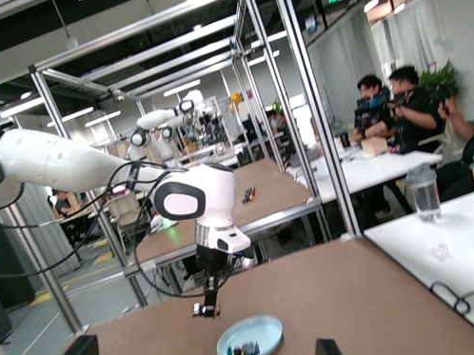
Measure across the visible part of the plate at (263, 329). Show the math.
Real size ≈ 18.2 cm
Edges: (216, 349), (281, 332)
Size in pixels = √((281 - 216)² + (349 - 332)²) = 67 px
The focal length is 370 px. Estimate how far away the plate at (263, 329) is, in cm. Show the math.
Distance = focal length · real size / size in pixels = 370 · 18.2 / 67 = 100.5 cm
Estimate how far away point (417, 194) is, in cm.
131.1
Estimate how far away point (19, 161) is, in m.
0.655
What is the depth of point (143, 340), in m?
1.223
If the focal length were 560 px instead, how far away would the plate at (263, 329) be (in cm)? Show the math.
Distance = focal length · real size / size in pixels = 560 · 18.2 / 67 = 152.1 cm
